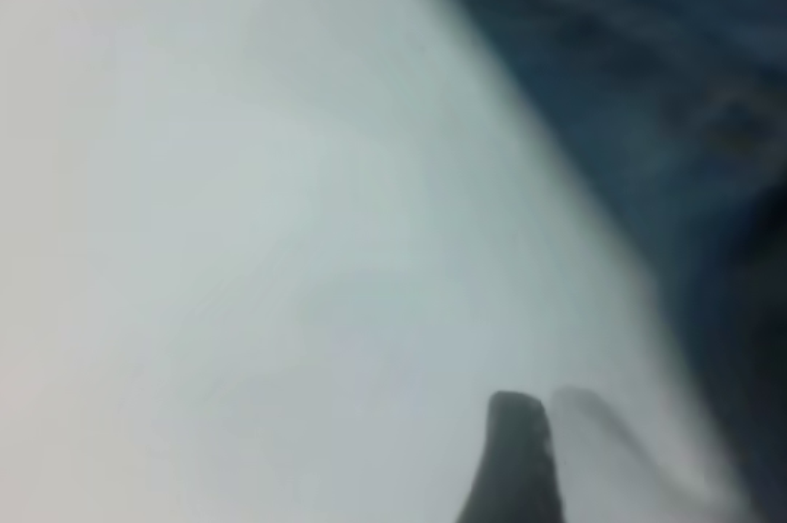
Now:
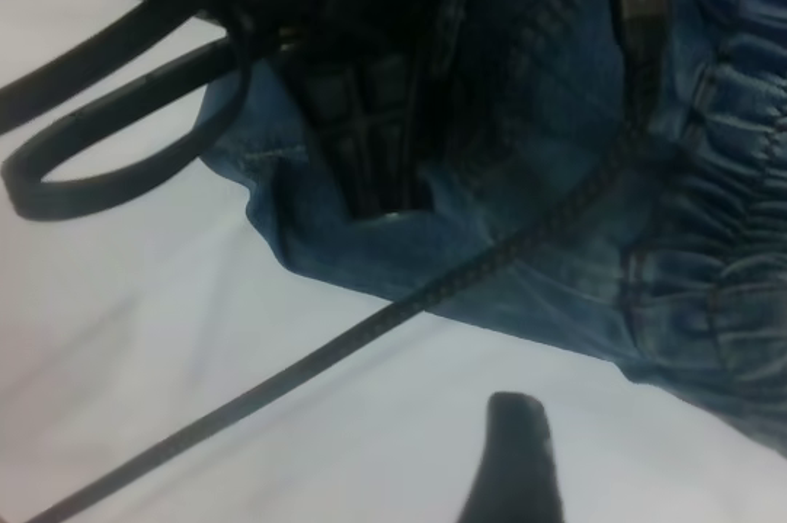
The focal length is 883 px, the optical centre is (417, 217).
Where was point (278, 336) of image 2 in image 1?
out of view
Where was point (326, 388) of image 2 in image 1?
out of view
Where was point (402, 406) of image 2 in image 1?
out of view
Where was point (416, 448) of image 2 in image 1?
out of view
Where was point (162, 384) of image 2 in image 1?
out of view
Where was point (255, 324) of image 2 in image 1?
out of view
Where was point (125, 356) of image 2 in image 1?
out of view
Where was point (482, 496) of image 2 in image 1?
on the gripper
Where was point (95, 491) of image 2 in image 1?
out of view
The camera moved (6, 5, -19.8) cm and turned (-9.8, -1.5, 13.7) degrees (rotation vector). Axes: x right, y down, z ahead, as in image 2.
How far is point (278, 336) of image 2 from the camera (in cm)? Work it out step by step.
In image 1: out of view, so can't triangulate
Depth by eye ≈ 37.8 cm
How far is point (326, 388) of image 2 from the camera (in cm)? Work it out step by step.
In image 1: out of view, so can't triangulate
Depth by eye ≈ 37.0 cm
